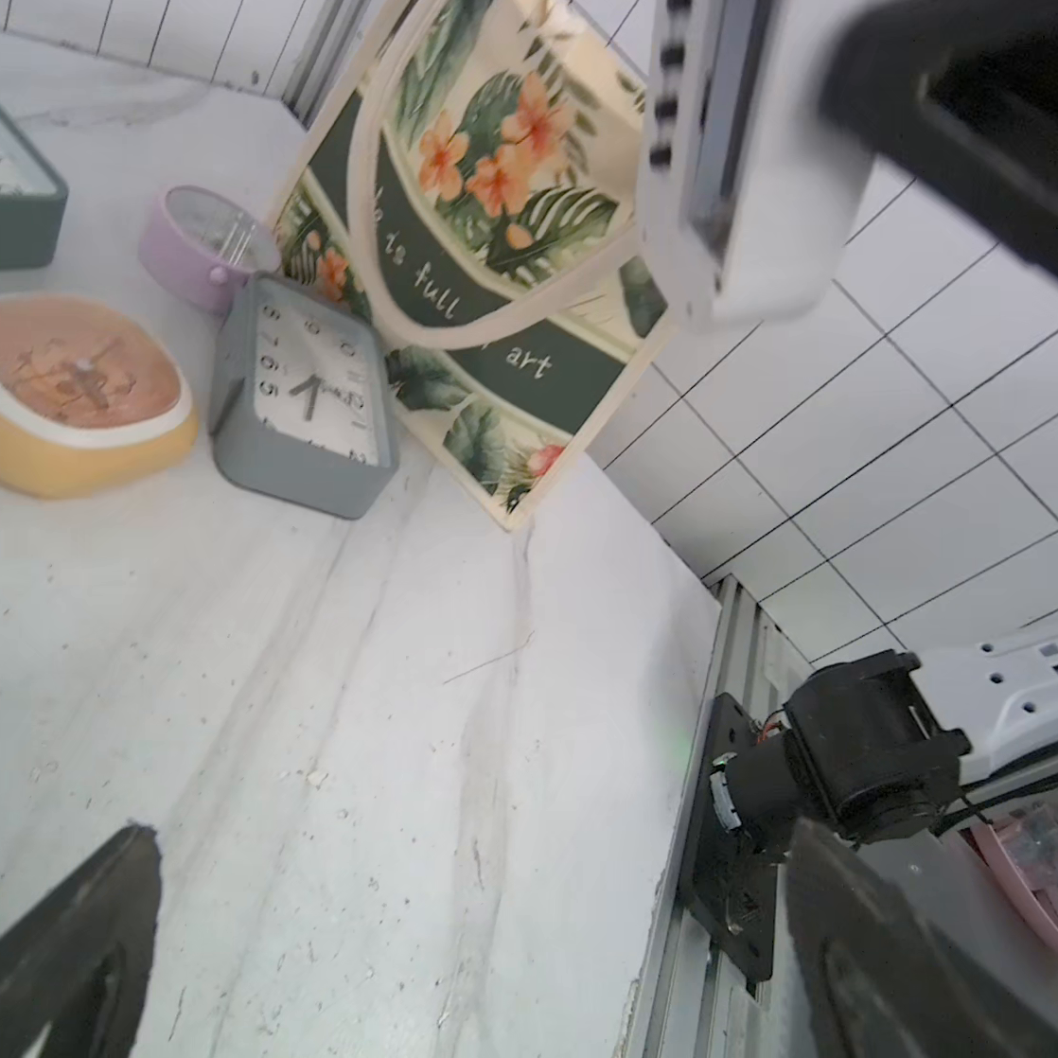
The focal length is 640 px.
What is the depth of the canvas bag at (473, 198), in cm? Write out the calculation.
True span ~ 26.8 cm
Edge pixels: (348, 67), (641, 373)
Span in pixels = sqrt((641 - 348)**2 + (373 - 67)**2) = 424 px
Depth = focal length * true span / span in pixels = 640 * 26.8 / 424 = 40.5 cm
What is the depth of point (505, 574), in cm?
45.8
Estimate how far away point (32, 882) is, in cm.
20.4
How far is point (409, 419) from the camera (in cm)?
48.2
